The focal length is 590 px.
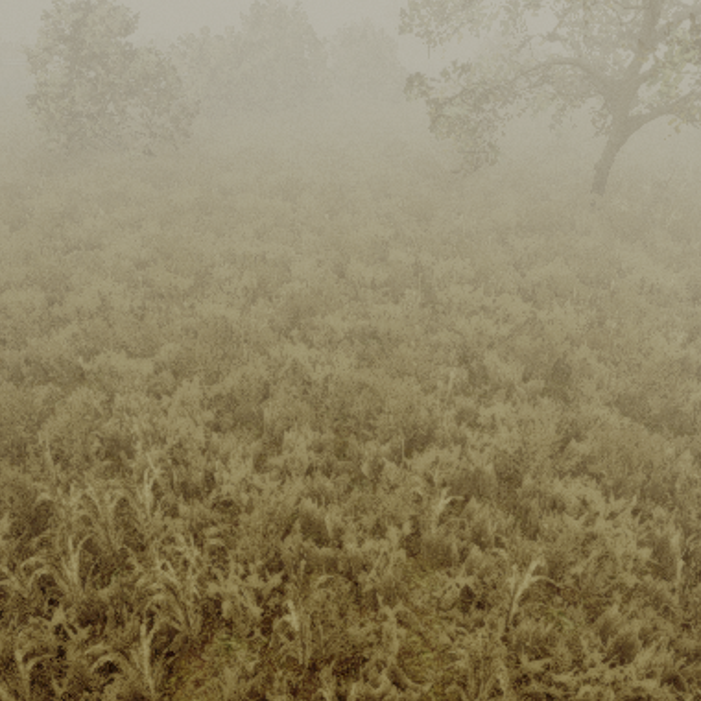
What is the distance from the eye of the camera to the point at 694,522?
4.30m

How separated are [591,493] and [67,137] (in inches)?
574

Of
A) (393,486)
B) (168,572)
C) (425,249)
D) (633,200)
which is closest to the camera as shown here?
(168,572)

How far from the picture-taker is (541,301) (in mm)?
8091

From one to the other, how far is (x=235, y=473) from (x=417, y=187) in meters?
10.0

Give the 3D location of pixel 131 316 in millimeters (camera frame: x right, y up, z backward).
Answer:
(-2692, 395, -7471)

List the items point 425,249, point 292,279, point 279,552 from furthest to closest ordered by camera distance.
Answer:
point 425,249
point 292,279
point 279,552

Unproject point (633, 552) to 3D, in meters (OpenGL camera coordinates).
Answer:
(1.94, -1.38, -3.86)

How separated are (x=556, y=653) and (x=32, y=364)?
6110 mm

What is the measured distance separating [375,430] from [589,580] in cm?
224

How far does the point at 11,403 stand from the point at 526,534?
186 inches

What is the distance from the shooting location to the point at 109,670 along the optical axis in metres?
3.61

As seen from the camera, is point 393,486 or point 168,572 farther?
point 393,486

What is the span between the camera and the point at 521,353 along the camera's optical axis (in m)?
6.73

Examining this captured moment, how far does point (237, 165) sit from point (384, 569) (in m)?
12.2

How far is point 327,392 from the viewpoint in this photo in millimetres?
6312

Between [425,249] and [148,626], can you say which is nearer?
[148,626]

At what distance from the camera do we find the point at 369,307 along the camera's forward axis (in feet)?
26.4

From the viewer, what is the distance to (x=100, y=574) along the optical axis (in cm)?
413

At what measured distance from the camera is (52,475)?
4.85 m

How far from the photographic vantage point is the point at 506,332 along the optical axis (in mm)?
6773

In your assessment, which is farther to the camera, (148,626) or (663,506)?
(663,506)

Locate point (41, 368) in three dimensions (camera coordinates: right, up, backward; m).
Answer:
(-3.48, -0.22, -6.82)
